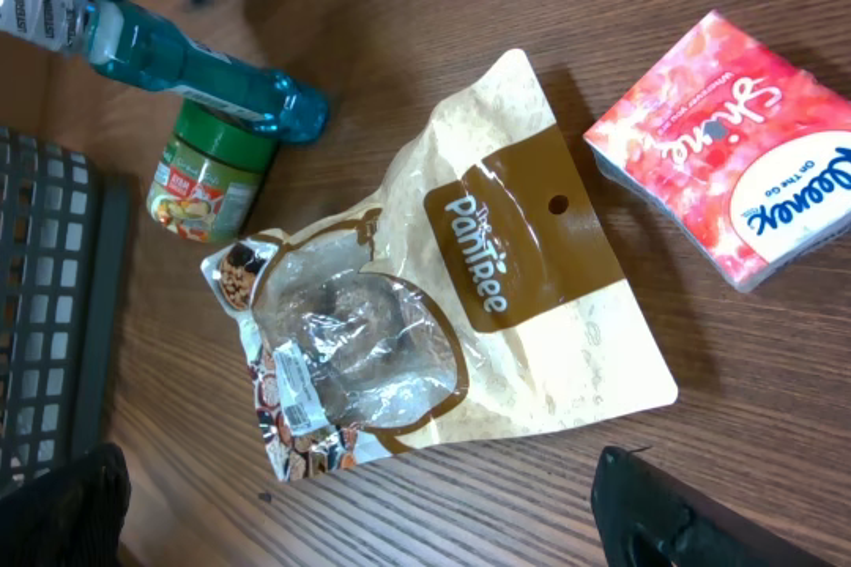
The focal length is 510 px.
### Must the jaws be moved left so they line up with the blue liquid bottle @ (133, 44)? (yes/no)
yes

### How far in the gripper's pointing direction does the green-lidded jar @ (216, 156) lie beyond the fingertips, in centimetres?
25.1 centimetres

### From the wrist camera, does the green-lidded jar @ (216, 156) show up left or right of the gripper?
left

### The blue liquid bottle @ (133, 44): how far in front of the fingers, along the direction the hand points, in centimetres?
19.2 centimetres

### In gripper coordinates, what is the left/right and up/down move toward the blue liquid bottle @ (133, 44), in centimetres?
left 10.9 centimetres / up 7.4 centimetres

